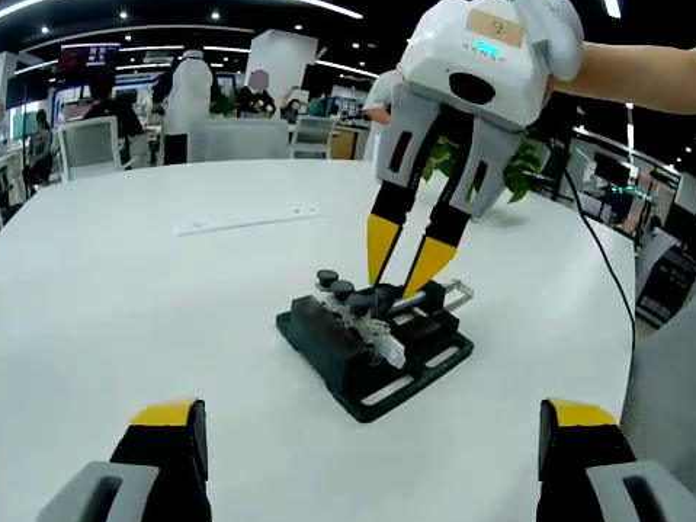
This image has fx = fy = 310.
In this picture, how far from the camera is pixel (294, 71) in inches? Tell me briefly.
Around 168.3 inches.

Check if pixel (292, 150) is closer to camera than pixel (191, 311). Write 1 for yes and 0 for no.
0

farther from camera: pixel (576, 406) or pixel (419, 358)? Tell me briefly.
The more distant is pixel (419, 358).

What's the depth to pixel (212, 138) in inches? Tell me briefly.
About 46.6 inches.

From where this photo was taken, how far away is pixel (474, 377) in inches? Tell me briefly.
Roughly 10.0 inches from the viewpoint.

